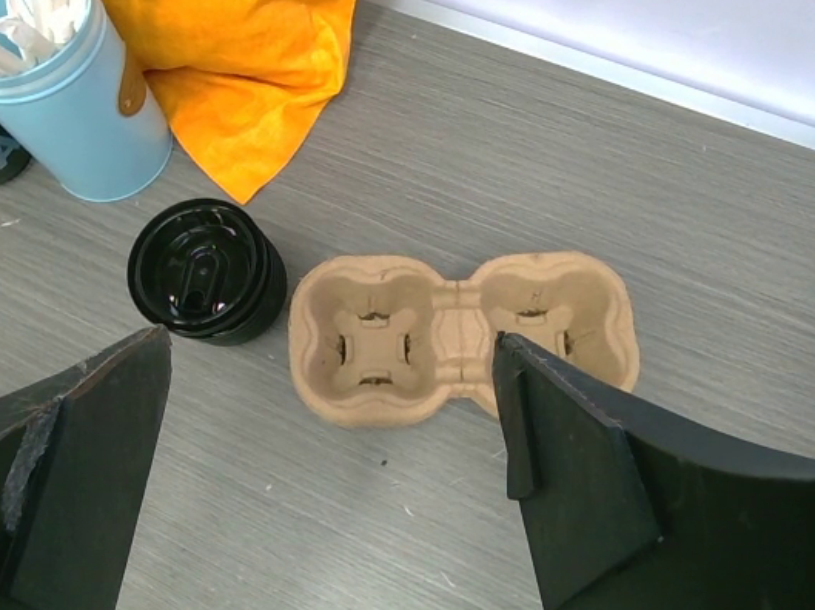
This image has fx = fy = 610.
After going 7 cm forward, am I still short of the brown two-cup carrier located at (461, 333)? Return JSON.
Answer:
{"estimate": true}
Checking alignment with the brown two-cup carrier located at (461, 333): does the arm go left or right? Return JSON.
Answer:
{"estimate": "right"}
